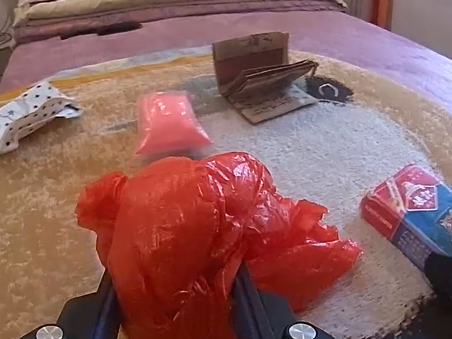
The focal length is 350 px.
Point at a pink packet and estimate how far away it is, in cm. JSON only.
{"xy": [170, 122], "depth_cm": 24.3}
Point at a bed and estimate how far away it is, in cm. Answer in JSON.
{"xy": [178, 14], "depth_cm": 143.5}
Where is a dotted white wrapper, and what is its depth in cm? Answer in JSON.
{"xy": [23, 114], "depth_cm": 27.5}
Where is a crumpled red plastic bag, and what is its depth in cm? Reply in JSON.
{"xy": [190, 236], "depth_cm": 9.7}
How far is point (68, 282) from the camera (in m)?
0.172
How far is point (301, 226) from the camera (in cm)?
13.5
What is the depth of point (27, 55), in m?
1.157
